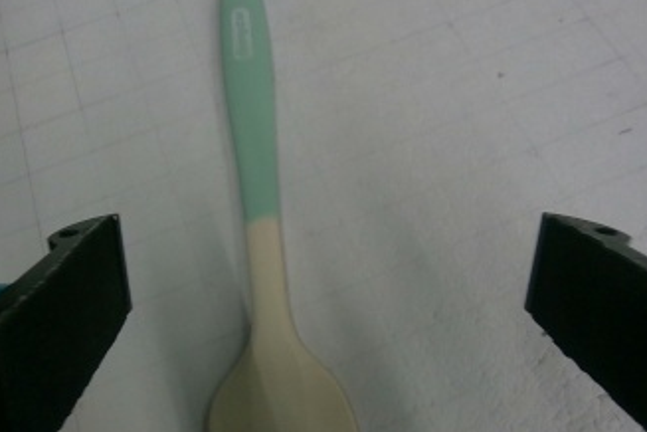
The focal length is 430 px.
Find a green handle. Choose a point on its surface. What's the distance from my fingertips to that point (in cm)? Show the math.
Where the fingertips would meet: at (314, 238), depth ~ 11.2 cm
Green handle: at (244, 28), depth ~ 16.7 cm
Forward = object depth - fingertip depth = 16.7 - 11.2 = 5.5 cm
Right of the fingertips ~ -2.3 cm
Down from the fingertips ~ -7.8 cm
Straight-line distance = sqrt(forward**2 + right**2 + down**2) = sqrt(5.5**2 + (-2.3)**2 + (-7.8)**2) = 9.8 cm
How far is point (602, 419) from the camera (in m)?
0.118
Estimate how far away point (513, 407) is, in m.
0.120
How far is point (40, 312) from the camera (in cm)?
6.7
